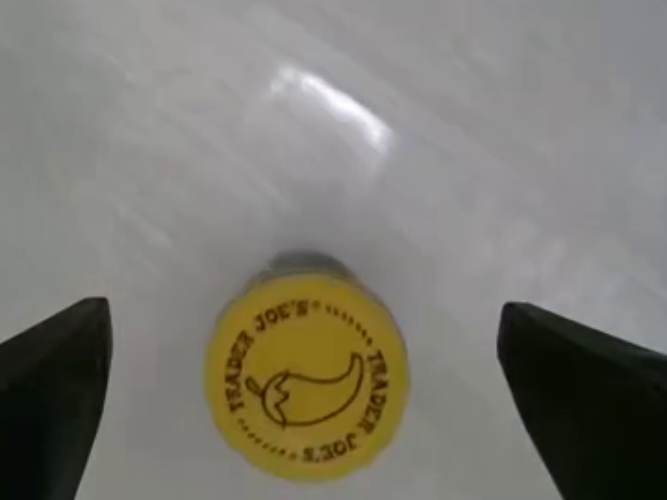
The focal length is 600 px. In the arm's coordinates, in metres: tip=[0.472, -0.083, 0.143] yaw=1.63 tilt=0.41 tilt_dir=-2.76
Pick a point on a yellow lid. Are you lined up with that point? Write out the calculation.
Yellow lid: at (308, 365)
Spot straight below the gripper: (316, 306)
Offset right in the image ≈ -0.002 m
Offset up in the image ≈ -0.014 m
Image right, in the arm's axes = (cos(yaw), sin(yaw)) = (cos(1.63), sin(1.63)) = (-0.059, 0.998)
Image up, in the arm's axes = (-sin(yaw), cos(yaw)) = (-0.998, -0.059)
Move = offset right × image right + offset up × image up = -0.002 × (-0.059, 0.998) + (-0.014) × (-0.998, -0.059) = (0.014, -0.001) m
Goal = tip + move = (0.472, -0.083) + (0.014, -0.001) = (0.486, -0.084) m
Distance to move = √(0.014² + (-0.001)²) = 0.014 m
Lined up (within 0.02 m)? 0.014 < 0.02, so yes
